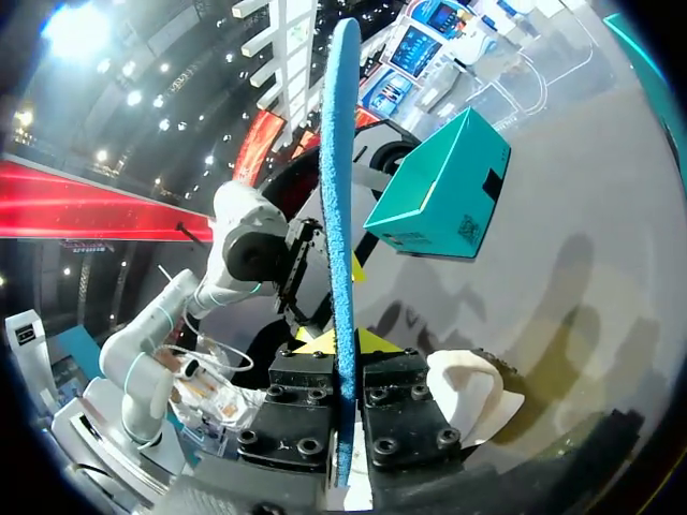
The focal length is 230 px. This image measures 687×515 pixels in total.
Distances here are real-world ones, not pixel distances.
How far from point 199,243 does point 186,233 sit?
0.496 m

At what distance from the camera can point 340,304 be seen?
0.257 feet

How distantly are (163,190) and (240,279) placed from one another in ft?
20.673

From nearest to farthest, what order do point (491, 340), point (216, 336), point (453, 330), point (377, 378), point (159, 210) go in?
1. point (377, 378)
2. point (491, 340)
3. point (453, 330)
4. point (216, 336)
5. point (159, 210)

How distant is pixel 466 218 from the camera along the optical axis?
0.363 metres

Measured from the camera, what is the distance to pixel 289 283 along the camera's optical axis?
283 millimetres

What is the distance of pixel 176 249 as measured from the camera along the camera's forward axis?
5318mm

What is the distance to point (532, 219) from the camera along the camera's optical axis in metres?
0.271

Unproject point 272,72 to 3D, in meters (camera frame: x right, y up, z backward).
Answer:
(-2.155, 4.934, -4.752)

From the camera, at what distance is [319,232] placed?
253 mm

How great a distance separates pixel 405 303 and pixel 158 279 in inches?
284.82

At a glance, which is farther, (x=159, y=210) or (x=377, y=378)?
(x=159, y=210)

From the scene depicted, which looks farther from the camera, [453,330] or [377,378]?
[453,330]

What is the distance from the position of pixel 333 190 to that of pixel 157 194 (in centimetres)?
649.1

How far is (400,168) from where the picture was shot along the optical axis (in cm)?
72.1

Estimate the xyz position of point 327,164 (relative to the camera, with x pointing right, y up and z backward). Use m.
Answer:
(-0.007, 0.026, -0.068)

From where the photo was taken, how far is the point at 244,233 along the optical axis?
0.239 meters

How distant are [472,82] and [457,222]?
585.5 centimetres

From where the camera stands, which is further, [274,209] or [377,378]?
[274,209]

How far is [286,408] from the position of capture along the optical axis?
6.1 centimetres

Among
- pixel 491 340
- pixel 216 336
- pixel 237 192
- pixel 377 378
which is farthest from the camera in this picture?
pixel 216 336

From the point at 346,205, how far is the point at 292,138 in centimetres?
693.3

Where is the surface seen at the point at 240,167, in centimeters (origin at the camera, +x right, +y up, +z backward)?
(-306.1, 226.6, -569.8)
